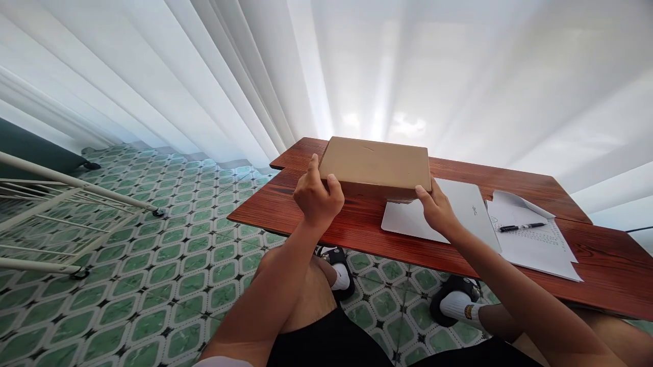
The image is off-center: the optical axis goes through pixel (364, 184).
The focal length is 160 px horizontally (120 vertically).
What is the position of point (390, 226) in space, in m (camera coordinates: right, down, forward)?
(0.060, 0.129, 0.369)

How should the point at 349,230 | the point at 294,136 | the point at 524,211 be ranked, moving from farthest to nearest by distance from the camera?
the point at 294,136
the point at 524,211
the point at 349,230

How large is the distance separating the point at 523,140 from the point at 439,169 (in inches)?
12.35

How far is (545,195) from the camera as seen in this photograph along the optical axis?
524 millimetres

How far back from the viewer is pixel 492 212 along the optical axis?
1.478 ft

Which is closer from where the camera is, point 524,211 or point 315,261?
point 315,261

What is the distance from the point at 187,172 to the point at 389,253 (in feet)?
5.15

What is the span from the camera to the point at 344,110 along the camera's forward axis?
1.886 feet

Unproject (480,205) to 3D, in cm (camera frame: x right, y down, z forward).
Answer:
(31.7, 8.0, 44.1)

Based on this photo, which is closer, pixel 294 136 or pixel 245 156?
pixel 294 136

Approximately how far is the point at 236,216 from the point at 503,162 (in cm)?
90.8

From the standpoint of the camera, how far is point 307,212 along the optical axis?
274 mm

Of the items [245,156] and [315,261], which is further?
[245,156]

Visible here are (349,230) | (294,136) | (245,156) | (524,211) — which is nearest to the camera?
(349,230)

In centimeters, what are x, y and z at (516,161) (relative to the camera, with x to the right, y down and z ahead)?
(58.3, -11.4, 61.6)

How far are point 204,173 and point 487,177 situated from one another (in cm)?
168.6

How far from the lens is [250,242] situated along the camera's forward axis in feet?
2.63

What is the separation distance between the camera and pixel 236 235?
2.732 feet

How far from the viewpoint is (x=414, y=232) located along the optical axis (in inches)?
14.35

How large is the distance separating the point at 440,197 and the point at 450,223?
0.06m

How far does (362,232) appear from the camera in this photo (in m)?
0.37

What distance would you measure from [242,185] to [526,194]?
1.46 metres

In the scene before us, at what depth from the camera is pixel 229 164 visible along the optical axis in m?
1.03
